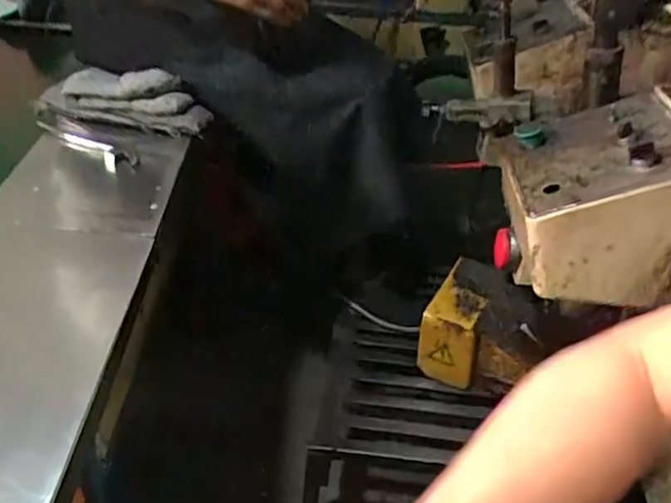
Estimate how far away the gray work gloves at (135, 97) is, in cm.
102.2
